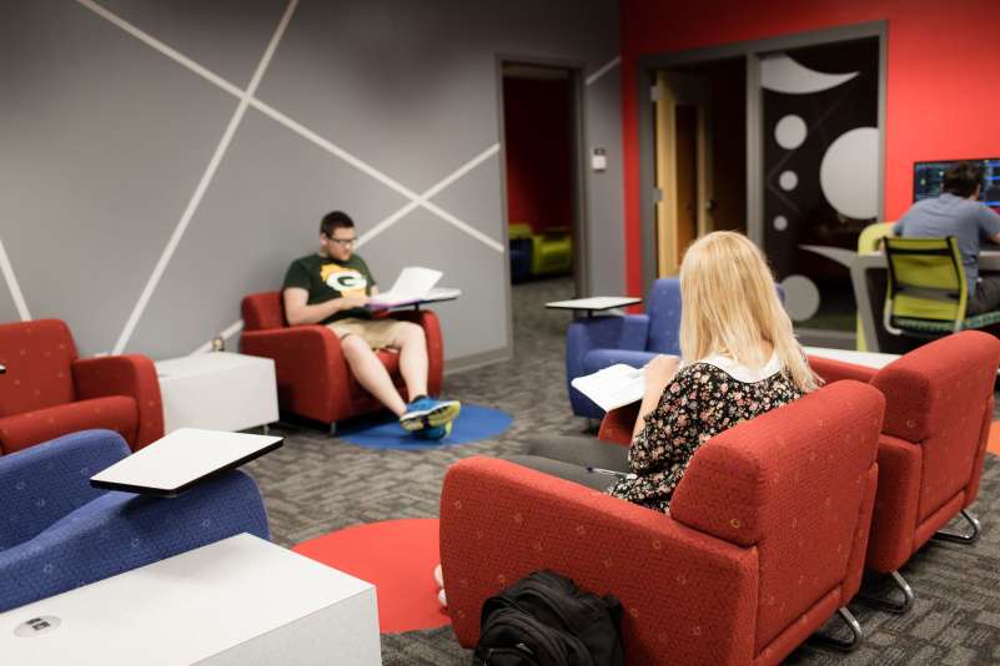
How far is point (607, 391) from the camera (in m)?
2.51
